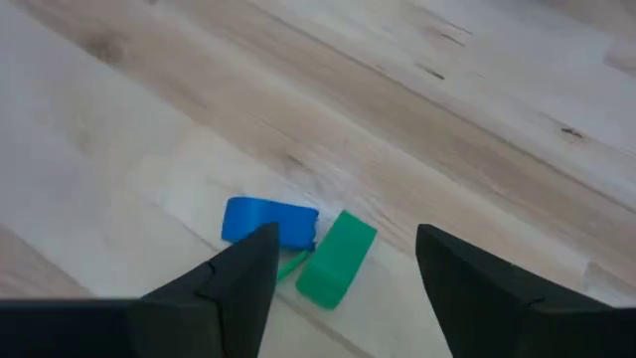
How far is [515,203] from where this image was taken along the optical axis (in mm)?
154

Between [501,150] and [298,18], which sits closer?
[501,150]

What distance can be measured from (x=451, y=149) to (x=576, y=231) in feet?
0.223

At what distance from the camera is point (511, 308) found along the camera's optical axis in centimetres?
6.1

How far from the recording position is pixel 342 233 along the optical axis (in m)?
0.130

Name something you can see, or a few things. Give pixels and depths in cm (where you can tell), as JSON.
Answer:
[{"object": "green stapler", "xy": [336, 258], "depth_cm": 12.3}, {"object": "blue stapler remover", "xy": [265, 219]}]

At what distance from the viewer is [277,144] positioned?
160 millimetres

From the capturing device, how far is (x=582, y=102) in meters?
0.172

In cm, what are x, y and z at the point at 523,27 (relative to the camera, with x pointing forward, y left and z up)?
(18.7, -11.8, 8.9)

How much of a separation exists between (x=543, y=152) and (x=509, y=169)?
2.1 cm

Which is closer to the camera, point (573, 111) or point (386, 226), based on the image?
point (386, 226)

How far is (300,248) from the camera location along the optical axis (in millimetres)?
131

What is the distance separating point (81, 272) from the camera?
13.9 centimetres

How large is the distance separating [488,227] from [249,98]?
13.2cm

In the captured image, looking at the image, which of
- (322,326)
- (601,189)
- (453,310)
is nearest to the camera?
(453,310)

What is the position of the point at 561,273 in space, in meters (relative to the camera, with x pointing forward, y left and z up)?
(0.144, -0.109, -0.042)

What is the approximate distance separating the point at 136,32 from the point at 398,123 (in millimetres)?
152

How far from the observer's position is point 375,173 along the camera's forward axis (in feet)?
0.515
